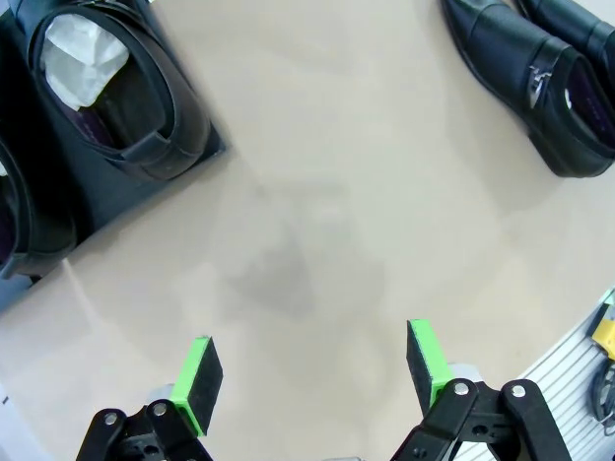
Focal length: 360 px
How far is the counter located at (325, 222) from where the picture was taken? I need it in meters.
About 0.336 m
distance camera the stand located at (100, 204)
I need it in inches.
About 10.4 in
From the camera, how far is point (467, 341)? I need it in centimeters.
About 34.2 cm
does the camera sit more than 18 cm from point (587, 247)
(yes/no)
Yes
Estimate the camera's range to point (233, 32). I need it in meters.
About 0.330 m
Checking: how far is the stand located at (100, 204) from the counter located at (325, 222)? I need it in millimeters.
About 204 mm
